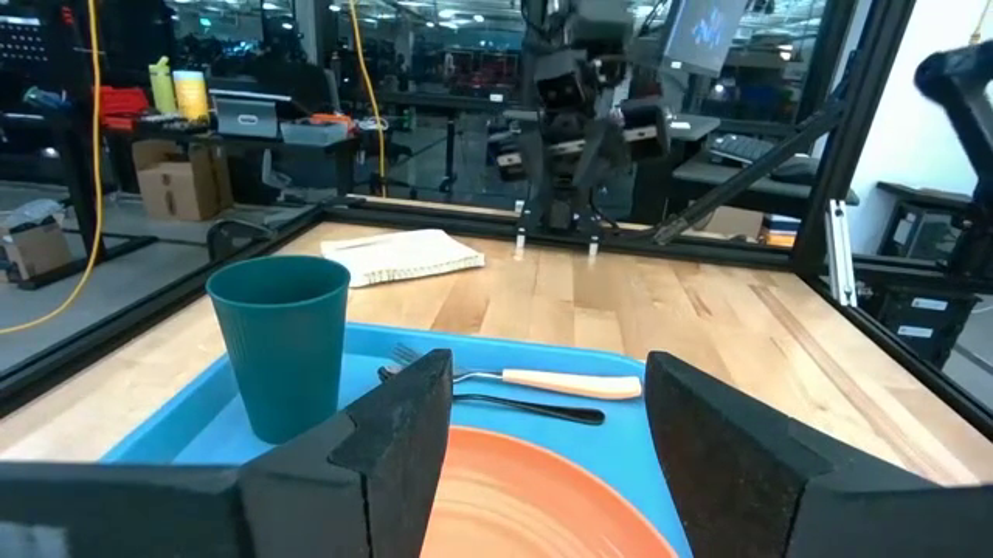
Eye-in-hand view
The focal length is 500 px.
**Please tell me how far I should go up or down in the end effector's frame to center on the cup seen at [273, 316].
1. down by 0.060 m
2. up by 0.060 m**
1

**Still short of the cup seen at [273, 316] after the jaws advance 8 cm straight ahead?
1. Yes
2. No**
1

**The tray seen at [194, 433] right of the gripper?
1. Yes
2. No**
2

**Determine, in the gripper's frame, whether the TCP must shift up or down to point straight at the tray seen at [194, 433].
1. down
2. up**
1

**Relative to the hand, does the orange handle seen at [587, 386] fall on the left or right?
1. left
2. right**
2

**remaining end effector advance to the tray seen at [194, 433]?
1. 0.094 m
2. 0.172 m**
2

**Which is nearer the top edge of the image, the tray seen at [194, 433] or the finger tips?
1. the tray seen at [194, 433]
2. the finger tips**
2

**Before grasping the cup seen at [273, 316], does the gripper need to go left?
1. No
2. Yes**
2

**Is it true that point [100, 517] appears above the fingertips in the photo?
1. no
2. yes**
1

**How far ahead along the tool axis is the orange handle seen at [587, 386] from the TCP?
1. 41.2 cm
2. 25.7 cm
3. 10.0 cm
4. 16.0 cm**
2

